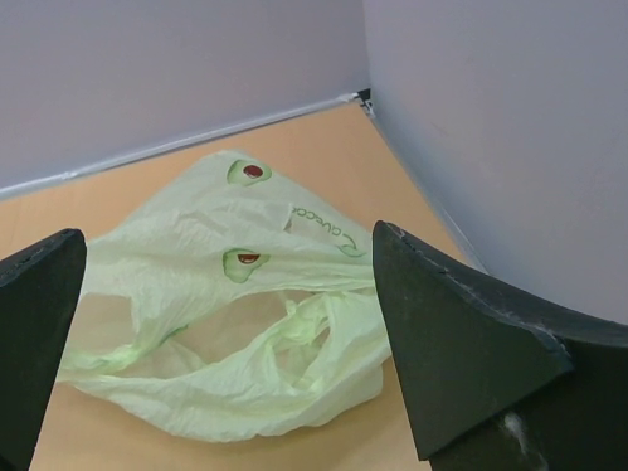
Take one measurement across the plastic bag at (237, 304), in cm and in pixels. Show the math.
Real span ≈ 26.6 cm
Endpoints: (206, 440), (269, 167)
Span in pixels = √((269 − 206)² + (440 − 167)²) = 280 px
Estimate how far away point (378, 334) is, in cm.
38.9
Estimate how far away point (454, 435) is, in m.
0.09
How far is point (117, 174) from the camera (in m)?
0.84
